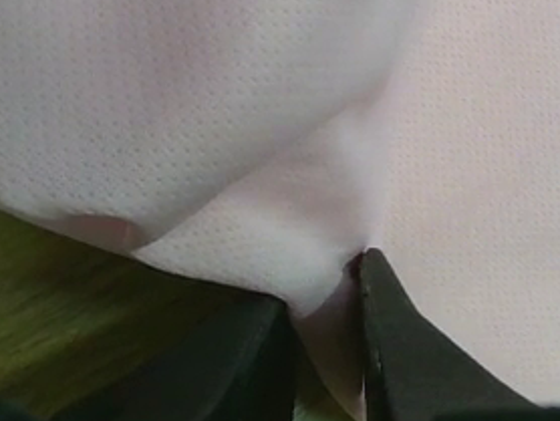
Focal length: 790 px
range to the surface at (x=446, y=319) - 0.154 m
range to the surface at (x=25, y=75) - 0.110 m
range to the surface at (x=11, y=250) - 0.131 m
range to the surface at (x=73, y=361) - 0.136 m
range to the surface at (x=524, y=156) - 0.155 m
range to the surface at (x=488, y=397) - 0.077 m
